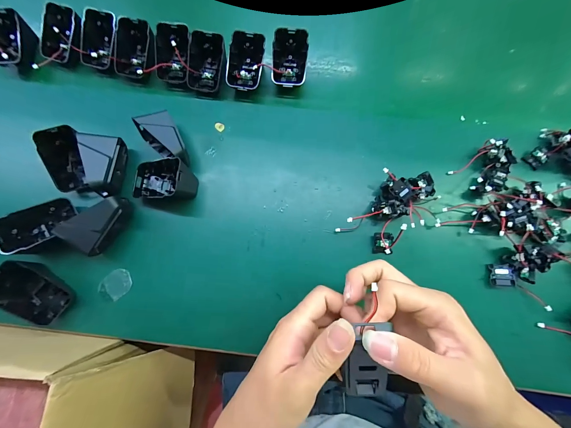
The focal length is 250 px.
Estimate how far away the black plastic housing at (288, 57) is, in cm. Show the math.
Edges: (291, 29), (288, 87)
True size ≈ 7.6 cm
Size in pixels = √((291 − 288)² + (87 − 29)²) = 58 px
Depth = focal length × true size / size in pixels = 250 × 7.6 / 58 = 32.8 cm
